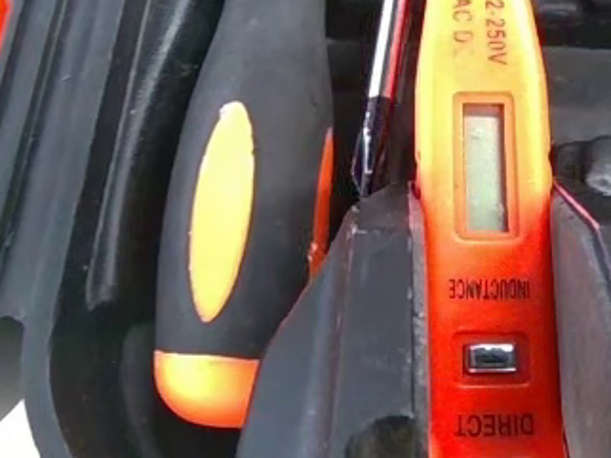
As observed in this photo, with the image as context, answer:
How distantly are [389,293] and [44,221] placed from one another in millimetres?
66

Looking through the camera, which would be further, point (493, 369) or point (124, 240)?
point (124, 240)

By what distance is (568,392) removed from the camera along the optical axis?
80 mm

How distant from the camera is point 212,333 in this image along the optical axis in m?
0.108

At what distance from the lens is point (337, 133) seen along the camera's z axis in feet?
0.400

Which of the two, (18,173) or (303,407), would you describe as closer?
(303,407)

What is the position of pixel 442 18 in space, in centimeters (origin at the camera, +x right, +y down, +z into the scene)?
(1.8, -2.8, 9.5)

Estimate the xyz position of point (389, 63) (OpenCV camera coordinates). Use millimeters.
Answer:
(13, -26, 114)

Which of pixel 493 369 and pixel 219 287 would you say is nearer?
pixel 493 369

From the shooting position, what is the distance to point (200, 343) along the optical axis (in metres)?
0.108

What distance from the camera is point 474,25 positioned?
0.308 feet

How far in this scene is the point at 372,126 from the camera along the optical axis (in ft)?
0.370

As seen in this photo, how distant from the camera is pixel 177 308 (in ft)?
0.363

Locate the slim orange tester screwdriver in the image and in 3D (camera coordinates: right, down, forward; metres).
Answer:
(482, 126), at (0.022, -0.013, 0.091)

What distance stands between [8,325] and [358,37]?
0.070 m

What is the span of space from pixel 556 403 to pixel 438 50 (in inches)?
1.81

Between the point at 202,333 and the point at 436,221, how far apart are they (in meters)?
0.038

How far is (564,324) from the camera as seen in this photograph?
0.081 m
